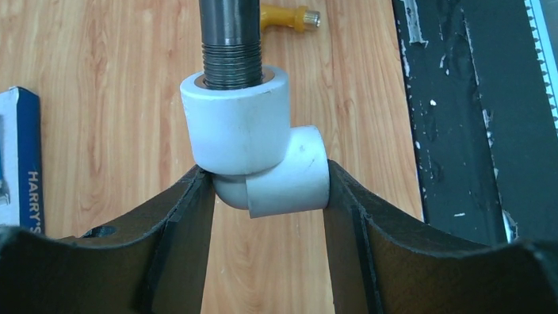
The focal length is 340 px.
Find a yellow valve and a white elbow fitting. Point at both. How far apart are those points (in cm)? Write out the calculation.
Yellow valve: pixel (300, 18), depth ≈ 35.9 cm
White elbow fitting: pixel (263, 155), depth ≈ 11.4 cm
Gap across the image ≈ 12.7 cm
Depth gap = 35.9 - 11.4 = 24.5 cm
Total distance = √(gap across the image² + depth gap²) = √(12.7² + 24.5²) = 27.6 cm
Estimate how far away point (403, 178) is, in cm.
32.4
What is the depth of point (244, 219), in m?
0.353
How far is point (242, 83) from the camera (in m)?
0.107
